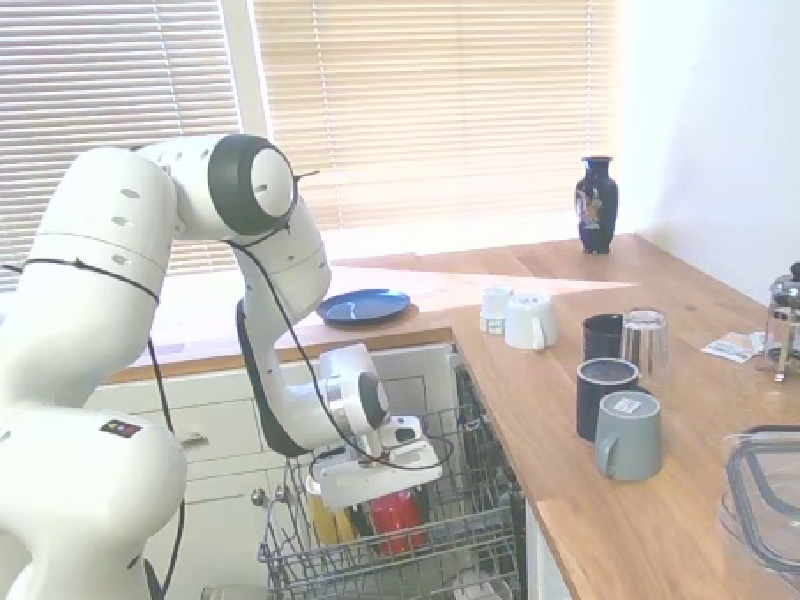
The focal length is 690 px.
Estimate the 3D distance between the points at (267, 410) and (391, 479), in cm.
25.5
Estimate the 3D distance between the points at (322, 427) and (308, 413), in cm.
2.8
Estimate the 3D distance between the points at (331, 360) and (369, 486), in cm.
22.2
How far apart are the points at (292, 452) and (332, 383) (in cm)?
11.5
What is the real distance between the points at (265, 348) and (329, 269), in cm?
13.9
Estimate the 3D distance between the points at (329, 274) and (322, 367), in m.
0.23
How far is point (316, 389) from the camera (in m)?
0.99
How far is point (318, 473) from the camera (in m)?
1.11
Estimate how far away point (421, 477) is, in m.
1.13
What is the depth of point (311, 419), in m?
0.98
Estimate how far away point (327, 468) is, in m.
1.11
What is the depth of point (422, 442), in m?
1.12
